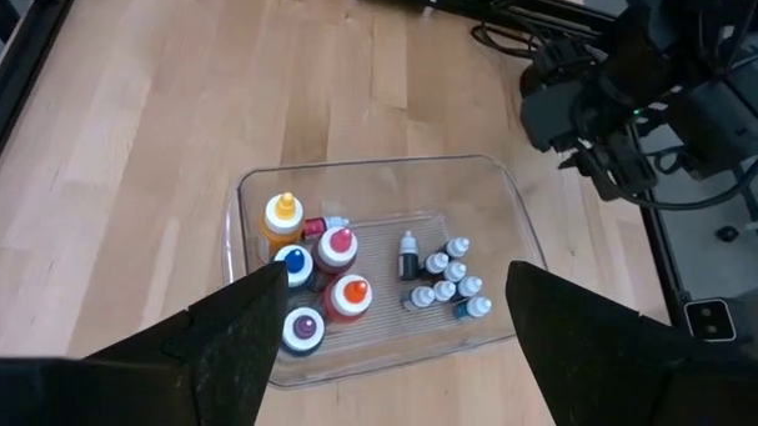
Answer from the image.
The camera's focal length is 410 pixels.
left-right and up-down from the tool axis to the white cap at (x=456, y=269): 7.9 centimeters to the right and 13.3 centimeters down.
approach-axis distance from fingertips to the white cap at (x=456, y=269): 24.4 centimeters.
